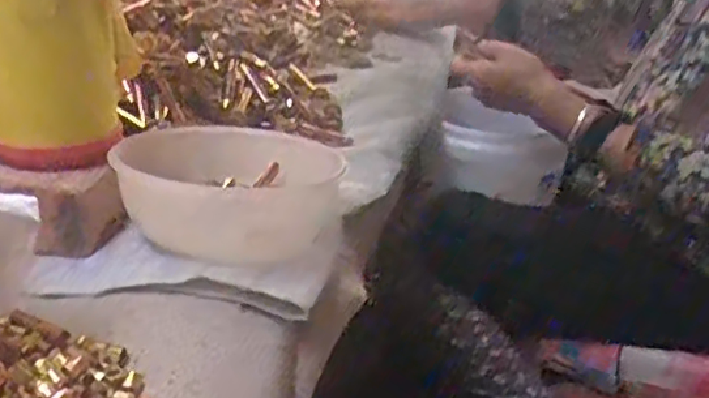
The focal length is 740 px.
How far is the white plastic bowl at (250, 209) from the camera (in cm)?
52.2
